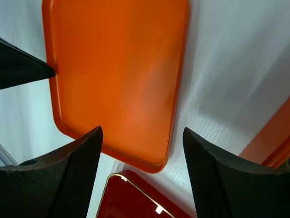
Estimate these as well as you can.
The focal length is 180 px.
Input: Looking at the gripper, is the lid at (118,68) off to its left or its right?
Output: left
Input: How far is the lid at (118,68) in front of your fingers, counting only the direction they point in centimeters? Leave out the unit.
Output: 7.5
